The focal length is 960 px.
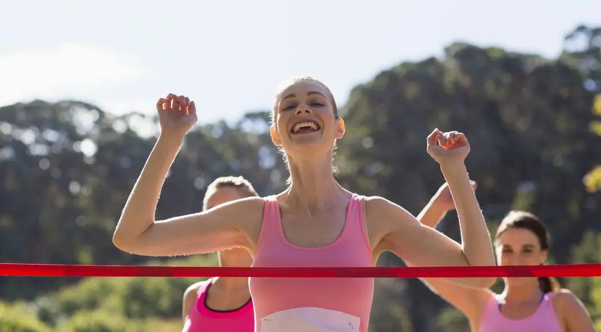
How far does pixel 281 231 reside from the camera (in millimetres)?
2875

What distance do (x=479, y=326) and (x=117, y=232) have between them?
2.18 meters

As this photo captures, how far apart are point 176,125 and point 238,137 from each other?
43.9 m

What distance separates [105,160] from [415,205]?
1530cm

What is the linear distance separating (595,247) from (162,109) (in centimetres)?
1892

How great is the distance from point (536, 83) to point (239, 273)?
35380 mm

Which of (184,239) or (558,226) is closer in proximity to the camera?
(184,239)

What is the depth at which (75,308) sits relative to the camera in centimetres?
2536

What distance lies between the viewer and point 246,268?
271 centimetres

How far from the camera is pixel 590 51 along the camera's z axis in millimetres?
37000

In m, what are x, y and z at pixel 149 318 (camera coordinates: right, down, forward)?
(-3.62, 3.67, 22.92)

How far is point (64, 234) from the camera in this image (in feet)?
125

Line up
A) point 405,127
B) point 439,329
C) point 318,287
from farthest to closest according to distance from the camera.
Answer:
point 405,127 → point 439,329 → point 318,287

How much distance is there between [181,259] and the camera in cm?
3041

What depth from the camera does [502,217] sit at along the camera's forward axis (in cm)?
3144

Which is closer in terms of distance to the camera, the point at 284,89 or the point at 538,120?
the point at 284,89

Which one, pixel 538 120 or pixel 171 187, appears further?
pixel 171 187

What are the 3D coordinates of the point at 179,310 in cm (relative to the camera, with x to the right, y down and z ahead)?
(-296, 354, 2338)

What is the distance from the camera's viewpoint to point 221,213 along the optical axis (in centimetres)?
294

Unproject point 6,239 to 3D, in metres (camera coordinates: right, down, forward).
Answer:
(-11.63, 2.93, 37.84)

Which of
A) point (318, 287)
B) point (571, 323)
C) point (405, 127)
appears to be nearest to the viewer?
point (318, 287)

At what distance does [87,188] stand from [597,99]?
1128 inches

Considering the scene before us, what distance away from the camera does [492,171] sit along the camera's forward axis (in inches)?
1391
